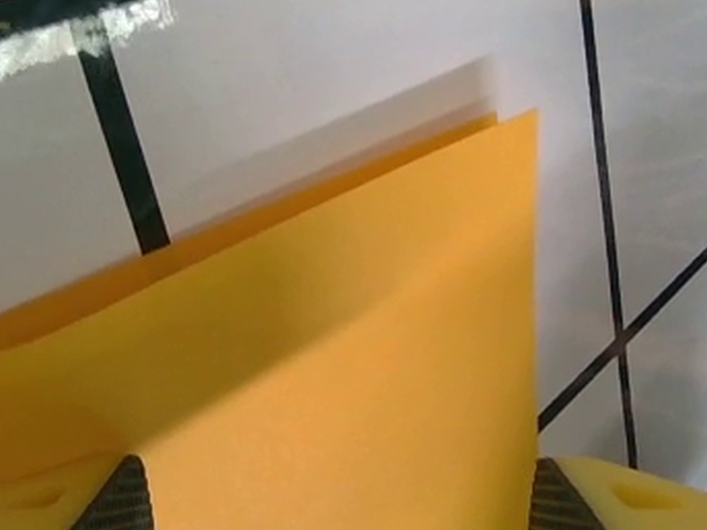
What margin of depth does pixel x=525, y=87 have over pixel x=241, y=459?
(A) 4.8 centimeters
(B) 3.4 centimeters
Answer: B
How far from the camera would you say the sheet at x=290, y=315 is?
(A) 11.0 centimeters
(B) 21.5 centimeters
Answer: A
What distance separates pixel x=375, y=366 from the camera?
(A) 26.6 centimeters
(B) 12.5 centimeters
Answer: B
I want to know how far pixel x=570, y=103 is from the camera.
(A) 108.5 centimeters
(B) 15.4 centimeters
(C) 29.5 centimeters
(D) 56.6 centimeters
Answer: B
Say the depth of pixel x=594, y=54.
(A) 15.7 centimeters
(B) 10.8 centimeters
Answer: A
